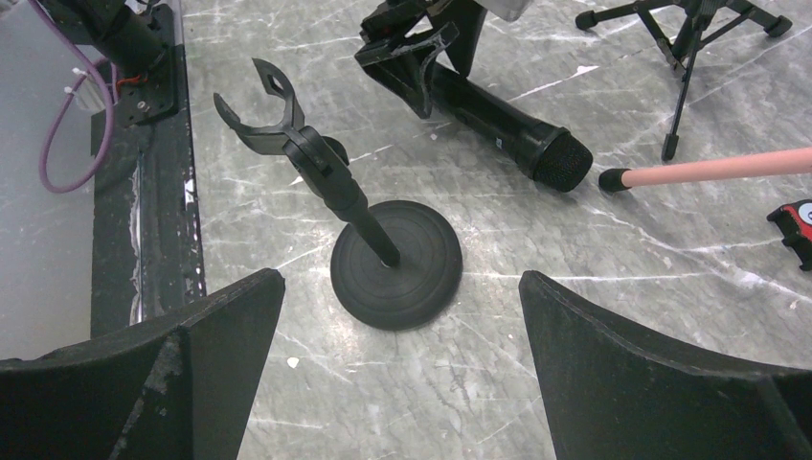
Operator: Is the black microphone within a radius of 30cm around the gripper fingertips?
[1] No [2] Yes
Robot: 2
